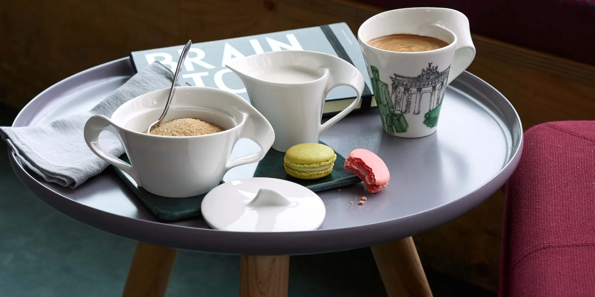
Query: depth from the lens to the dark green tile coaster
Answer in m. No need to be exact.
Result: 0.72
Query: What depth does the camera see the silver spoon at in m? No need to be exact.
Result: 0.70
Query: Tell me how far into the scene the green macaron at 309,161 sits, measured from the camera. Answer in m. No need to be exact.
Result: 0.69
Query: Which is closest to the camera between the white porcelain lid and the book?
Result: white porcelain lid
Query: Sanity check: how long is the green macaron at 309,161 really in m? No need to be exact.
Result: 0.04
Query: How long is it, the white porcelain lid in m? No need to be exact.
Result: 0.09
